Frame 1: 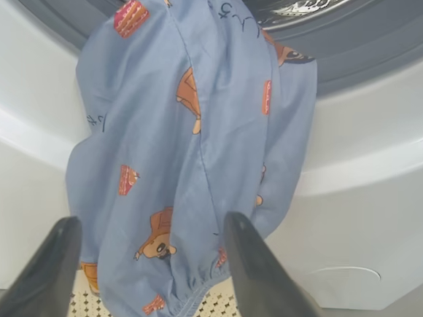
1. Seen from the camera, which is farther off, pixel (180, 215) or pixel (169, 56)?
The more distant is pixel (180, 215).
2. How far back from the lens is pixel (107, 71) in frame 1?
7.1 in.
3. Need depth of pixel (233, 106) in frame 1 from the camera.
Close to 7.5 in.
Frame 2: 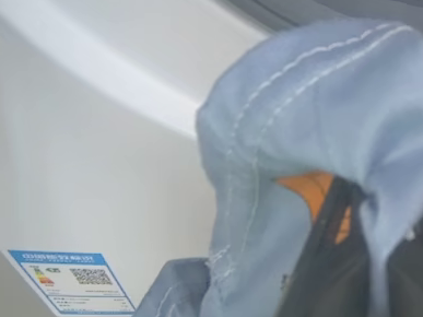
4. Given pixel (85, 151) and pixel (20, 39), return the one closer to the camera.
Pixel (20, 39) is closer to the camera.
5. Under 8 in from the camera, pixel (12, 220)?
no
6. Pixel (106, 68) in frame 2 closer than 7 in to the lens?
no
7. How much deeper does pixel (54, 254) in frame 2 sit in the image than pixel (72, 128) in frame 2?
Looks like 4.5 in.
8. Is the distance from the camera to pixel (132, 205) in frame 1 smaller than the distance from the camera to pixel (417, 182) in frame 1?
yes
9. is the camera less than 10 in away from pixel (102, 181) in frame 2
no
